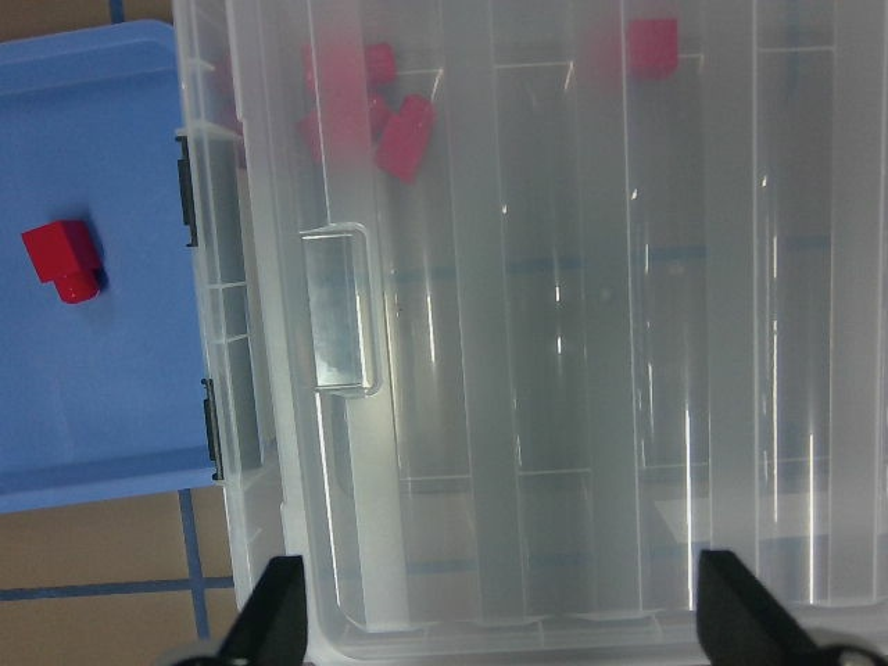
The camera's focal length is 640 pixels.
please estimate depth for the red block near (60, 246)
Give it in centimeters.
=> Roughly 45 centimeters
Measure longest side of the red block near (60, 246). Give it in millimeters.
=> Roughly 56 millimeters
